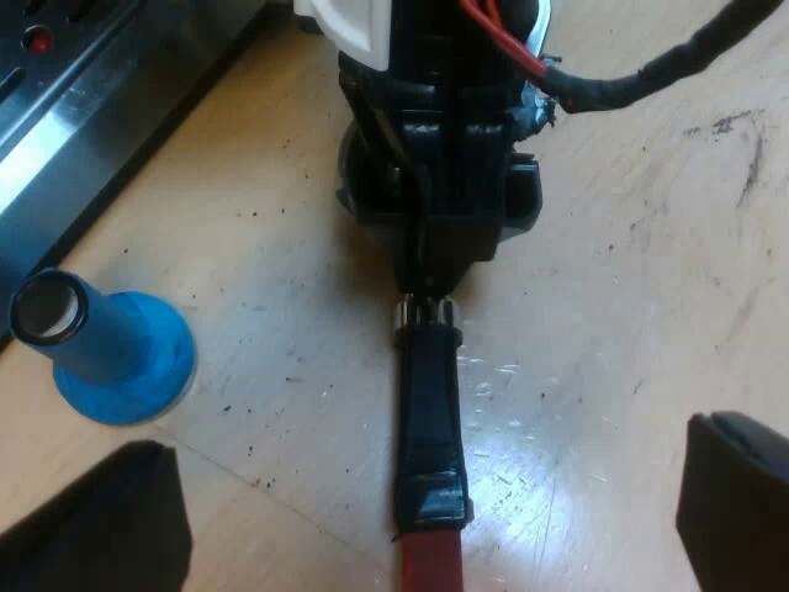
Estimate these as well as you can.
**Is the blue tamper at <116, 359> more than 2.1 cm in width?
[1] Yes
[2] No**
1

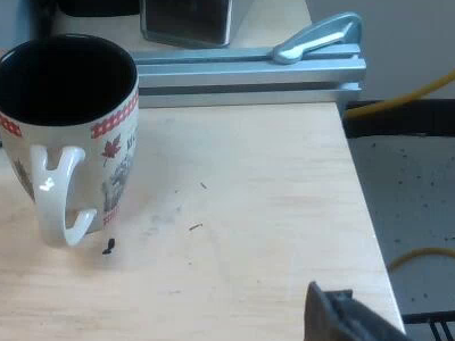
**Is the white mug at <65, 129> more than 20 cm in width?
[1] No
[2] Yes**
1

